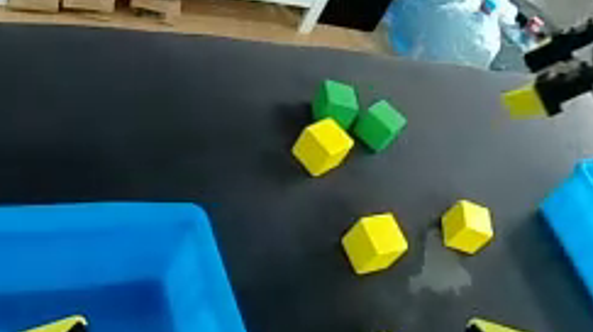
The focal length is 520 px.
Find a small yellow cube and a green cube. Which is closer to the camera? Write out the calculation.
Small yellow cube: pixel (374, 245), depth ≈ 34.1 cm
Green cube: pixel (379, 128), depth ≈ 43.9 cm
Compare the depths: 34.1 < 43.9
Closer: small yellow cube
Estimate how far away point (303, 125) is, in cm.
43.7
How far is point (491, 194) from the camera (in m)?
0.482
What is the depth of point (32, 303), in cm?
24.9
